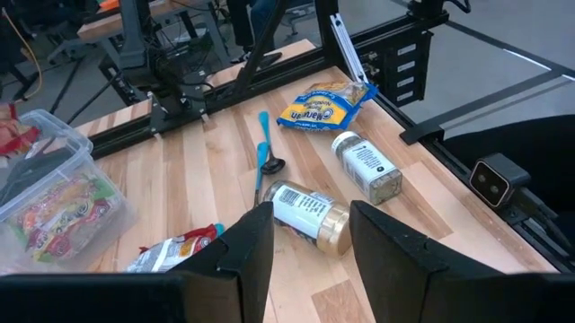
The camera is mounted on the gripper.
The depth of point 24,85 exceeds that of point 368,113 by 2998 mm.
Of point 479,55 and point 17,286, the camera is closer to point 17,286.
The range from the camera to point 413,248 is 69 mm.
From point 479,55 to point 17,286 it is 2505 mm.
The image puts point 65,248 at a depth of 395 mm.
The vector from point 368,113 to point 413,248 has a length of 468 mm.
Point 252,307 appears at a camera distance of 70 mm.
